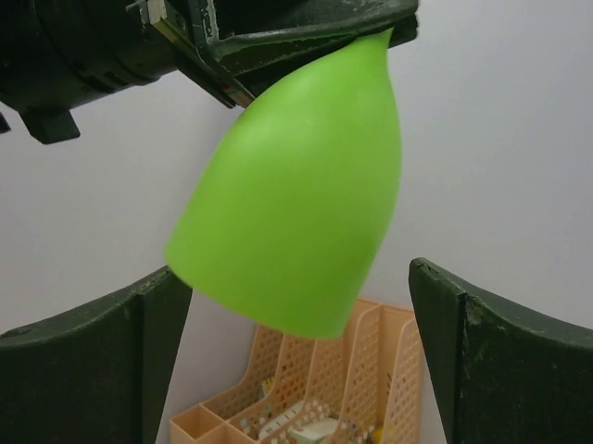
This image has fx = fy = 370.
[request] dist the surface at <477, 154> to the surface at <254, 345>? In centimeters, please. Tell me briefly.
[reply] Around 57.3 centimetres, point to point.
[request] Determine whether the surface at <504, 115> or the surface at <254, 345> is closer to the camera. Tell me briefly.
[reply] the surface at <504, 115>
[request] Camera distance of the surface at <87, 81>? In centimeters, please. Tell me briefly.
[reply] 17.8 centimetres.
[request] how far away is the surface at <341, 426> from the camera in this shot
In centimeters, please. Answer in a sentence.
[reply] The camera is 62.8 centimetres from the surface at <341, 426>.
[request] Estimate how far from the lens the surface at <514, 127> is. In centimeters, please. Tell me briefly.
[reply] About 55.0 centimetres.
